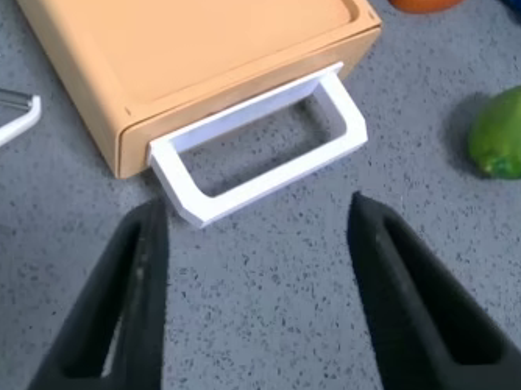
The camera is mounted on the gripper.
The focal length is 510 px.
width of the white handle @ column 200, row 206?
Answer: about 0.058 meters
